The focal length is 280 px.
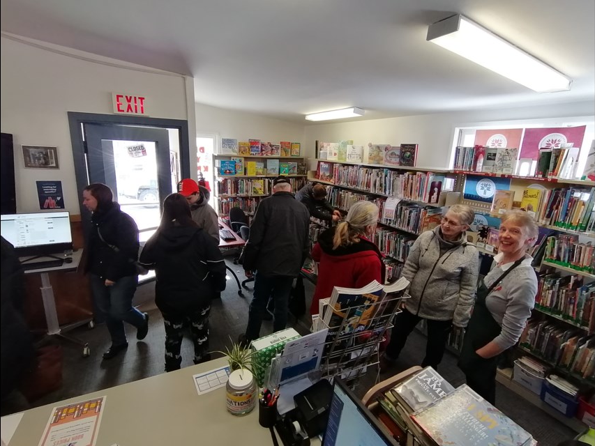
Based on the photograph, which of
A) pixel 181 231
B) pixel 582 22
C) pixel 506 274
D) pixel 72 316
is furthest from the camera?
pixel 72 316

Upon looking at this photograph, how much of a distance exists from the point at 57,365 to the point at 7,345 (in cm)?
76

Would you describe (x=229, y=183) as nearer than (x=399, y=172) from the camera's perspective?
No

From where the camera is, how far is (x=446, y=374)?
2.45 m

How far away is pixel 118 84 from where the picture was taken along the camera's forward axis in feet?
8.71

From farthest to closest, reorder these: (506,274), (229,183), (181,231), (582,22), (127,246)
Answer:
(229,183), (127,246), (181,231), (506,274), (582,22)

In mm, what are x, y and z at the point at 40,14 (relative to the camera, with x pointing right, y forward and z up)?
(-1710, 1844, 1388)

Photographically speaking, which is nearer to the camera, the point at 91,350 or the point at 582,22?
the point at 582,22

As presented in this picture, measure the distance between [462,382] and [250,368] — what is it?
83.5 inches

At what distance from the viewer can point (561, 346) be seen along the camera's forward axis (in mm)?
2069

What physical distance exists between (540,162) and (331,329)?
2.19m

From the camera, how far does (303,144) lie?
6422mm

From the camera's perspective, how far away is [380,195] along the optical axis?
3.71m

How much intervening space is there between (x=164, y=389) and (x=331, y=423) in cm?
78

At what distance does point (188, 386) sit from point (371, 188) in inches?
123

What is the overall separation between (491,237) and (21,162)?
418cm

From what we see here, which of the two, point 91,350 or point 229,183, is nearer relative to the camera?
point 91,350

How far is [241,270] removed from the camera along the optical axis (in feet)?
14.3

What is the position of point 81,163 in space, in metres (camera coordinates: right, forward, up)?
(-2.06, 2.64, 0.57)

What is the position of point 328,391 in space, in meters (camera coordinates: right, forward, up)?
(0.12, 1.07, -0.65)

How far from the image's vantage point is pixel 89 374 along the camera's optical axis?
2.28 m

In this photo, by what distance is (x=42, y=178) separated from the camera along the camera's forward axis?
2.52m

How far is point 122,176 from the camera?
9.92 ft
